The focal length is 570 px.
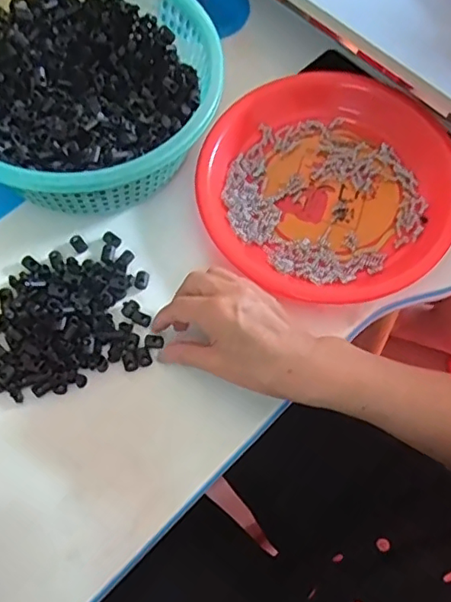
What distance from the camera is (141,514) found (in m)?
0.410

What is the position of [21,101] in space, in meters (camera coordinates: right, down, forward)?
(-0.182, -0.177, 0.527)

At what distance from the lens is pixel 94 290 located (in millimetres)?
478

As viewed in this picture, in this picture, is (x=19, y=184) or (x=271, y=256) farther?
(x=271, y=256)

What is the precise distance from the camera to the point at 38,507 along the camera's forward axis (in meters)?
0.408

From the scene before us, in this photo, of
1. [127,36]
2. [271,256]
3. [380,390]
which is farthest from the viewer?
[127,36]

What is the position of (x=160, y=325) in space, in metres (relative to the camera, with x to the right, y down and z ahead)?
(-0.052, 0.020, 0.457)

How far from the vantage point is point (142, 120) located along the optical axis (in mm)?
489

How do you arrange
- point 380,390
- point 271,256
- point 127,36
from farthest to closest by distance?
point 127,36 → point 271,256 → point 380,390

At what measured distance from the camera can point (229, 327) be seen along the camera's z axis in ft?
1.313

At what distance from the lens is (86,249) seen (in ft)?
1.659

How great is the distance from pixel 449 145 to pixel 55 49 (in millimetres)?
370

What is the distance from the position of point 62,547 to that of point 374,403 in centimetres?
24.7

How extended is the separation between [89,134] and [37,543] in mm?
318

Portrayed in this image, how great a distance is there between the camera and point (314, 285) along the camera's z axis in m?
0.475

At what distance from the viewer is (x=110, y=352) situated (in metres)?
0.458

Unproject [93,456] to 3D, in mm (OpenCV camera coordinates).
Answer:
(-100, 118, 423)

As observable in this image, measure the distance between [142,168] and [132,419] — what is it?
0.197 m

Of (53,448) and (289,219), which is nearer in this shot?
(53,448)

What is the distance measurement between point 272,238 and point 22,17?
0.303 m

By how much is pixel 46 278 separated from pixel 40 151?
104 millimetres

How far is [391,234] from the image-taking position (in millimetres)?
505

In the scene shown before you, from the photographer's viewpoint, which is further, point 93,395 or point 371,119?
point 371,119
